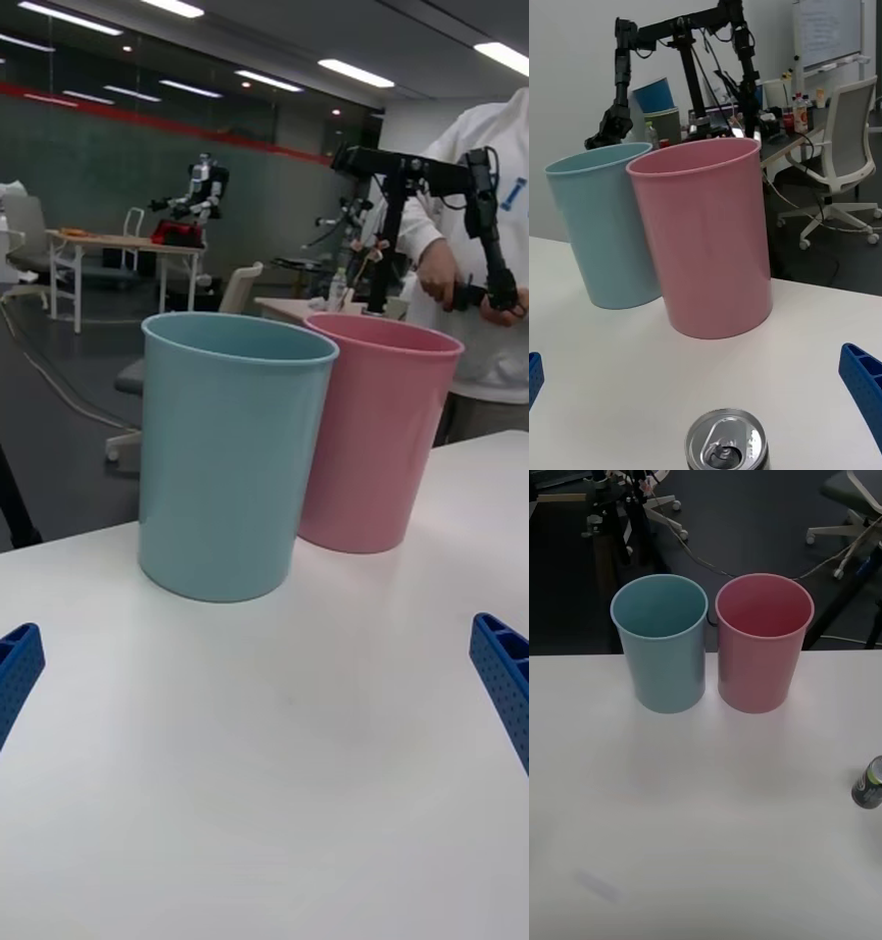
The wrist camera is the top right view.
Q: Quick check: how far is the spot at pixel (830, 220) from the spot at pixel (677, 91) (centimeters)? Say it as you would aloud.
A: One hundred thirty-five centimetres
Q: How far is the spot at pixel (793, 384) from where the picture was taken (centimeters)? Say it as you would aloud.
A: Forty-two centimetres
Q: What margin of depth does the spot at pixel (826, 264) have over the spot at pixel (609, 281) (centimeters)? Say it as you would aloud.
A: One hundred seventy-three centimetres
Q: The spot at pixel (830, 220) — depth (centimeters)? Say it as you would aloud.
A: Two hundred eighty-three centimetres
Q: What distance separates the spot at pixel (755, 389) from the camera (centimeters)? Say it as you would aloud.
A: Forty-two centimetres
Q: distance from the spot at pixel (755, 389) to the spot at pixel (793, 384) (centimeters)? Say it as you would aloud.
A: Four centimetres
